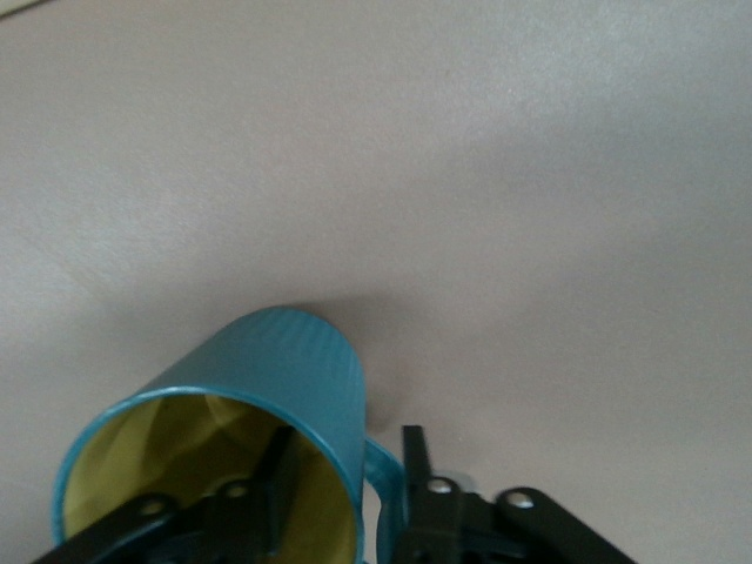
Input: Is the handle right of the gripper or left of it?
Output: right
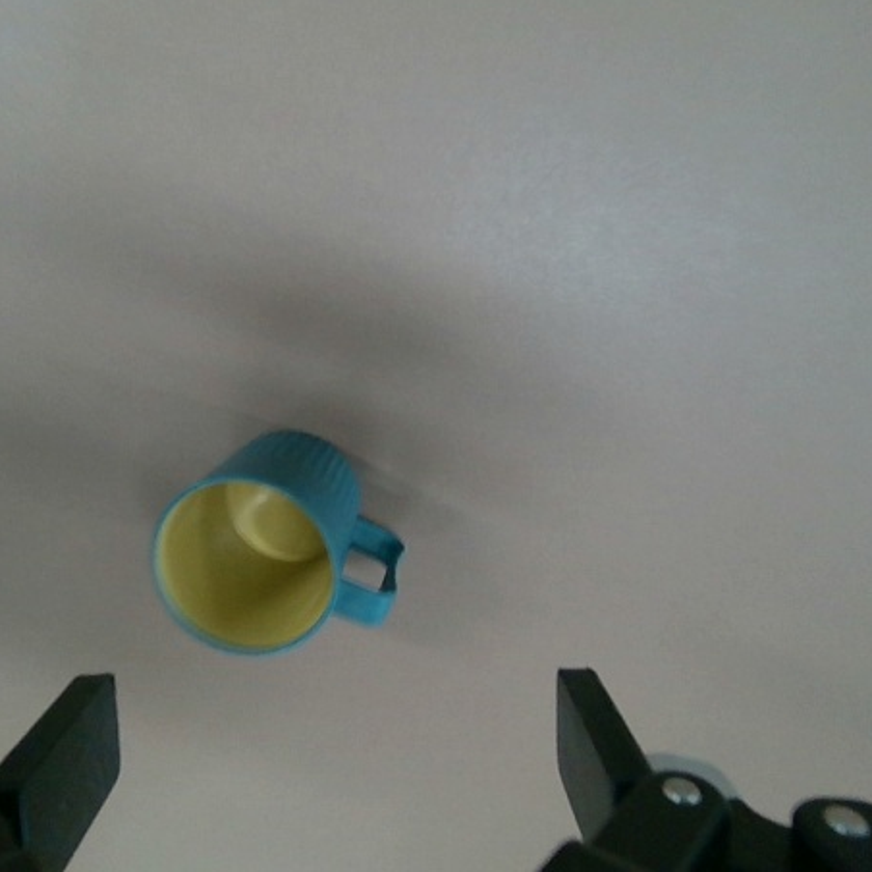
Input: Is the cup right of the gripper or left of it?
Output: left
